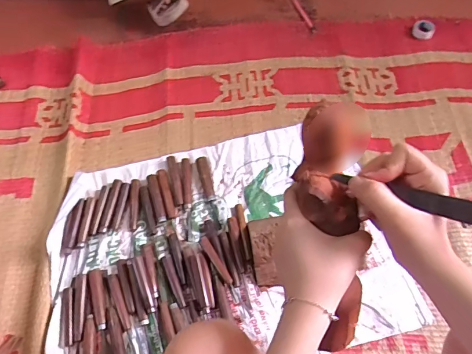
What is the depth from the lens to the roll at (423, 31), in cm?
92.2
